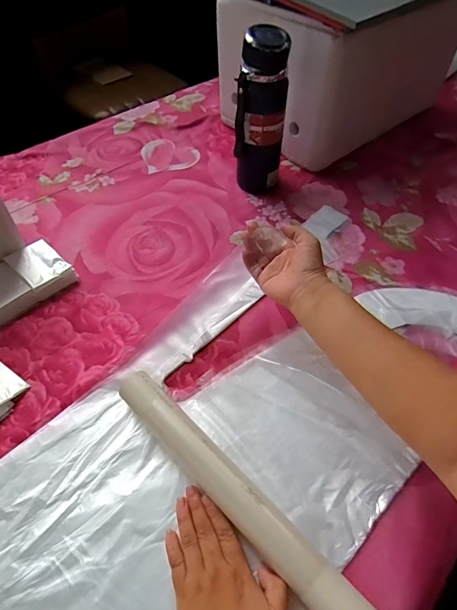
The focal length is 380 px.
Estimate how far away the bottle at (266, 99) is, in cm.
62.0
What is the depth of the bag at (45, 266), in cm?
57.0
